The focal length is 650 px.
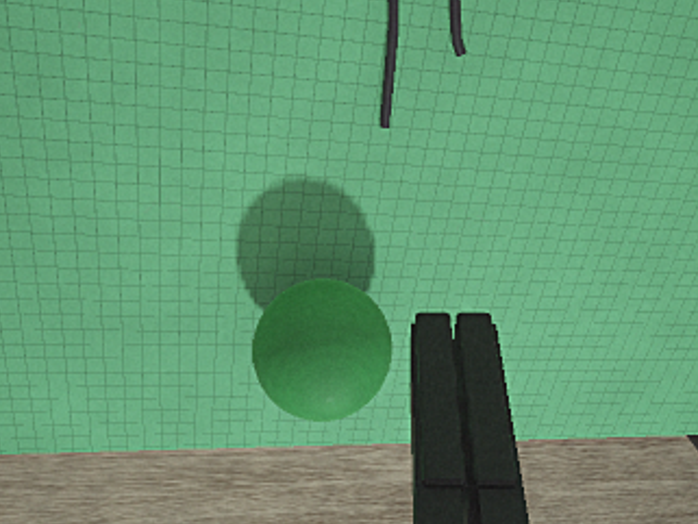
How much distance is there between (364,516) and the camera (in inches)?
62.25

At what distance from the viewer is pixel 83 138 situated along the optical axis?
27.8 cm

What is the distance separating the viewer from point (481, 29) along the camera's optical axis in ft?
0.896

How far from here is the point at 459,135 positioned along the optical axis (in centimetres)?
30.0

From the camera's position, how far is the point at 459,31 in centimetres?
26.8

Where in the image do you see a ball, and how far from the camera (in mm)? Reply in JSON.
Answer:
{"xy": [322, 351], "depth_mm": 283}

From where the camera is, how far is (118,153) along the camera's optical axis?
28.4 centimetres

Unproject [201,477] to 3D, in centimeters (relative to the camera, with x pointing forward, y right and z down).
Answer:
(143.1, -31.1, 45.2)

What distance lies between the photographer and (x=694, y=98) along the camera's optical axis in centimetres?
30.5

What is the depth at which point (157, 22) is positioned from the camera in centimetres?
25.6

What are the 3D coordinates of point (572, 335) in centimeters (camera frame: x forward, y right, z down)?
(38.1, 13.2, 4.3)
